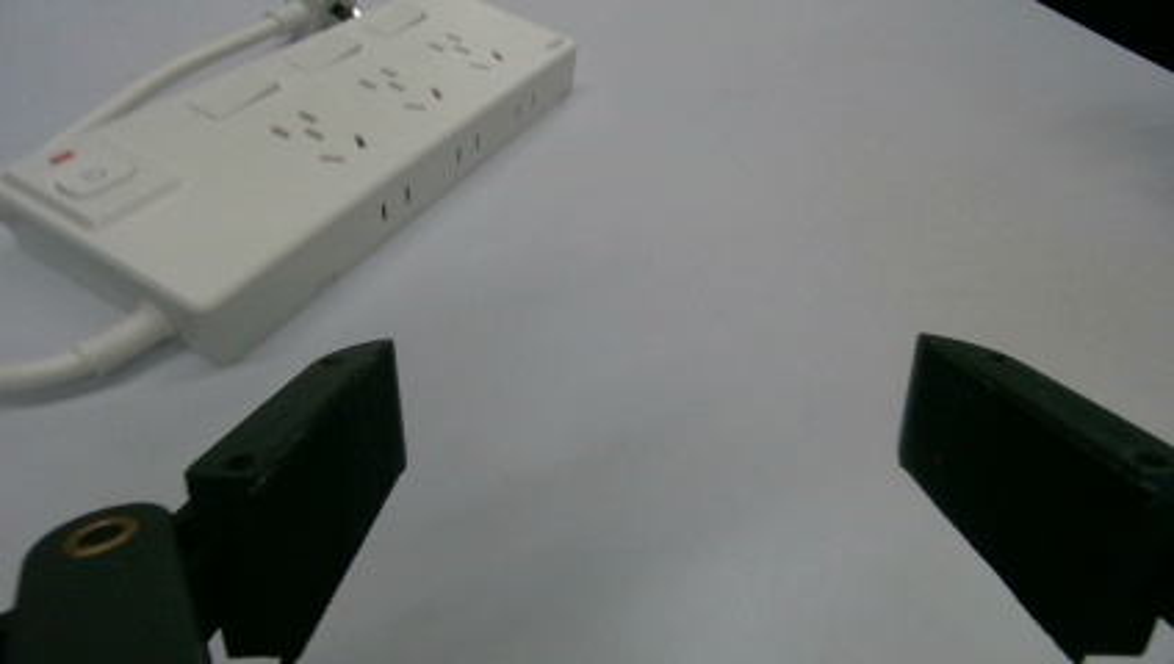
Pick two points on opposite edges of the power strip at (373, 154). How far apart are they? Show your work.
Physical size ≈ 21.3 cm
Edges: (79, 279), (572, 71)
Size in the image = sqrt((572 - 79)^2 + (279 - 71)^2) = 535 px
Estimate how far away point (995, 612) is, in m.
0.17
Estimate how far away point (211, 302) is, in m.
0.16
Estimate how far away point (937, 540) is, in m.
0.18
